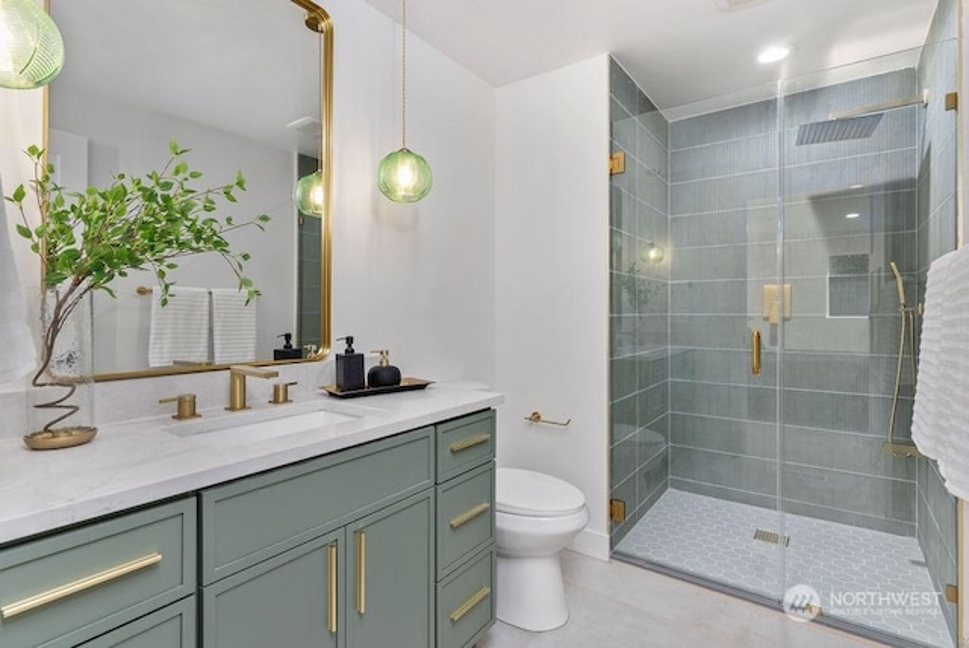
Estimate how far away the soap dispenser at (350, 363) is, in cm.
174.6
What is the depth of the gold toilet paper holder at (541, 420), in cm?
260.7
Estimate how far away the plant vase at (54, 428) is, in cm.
109.4
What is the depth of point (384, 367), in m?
1.831
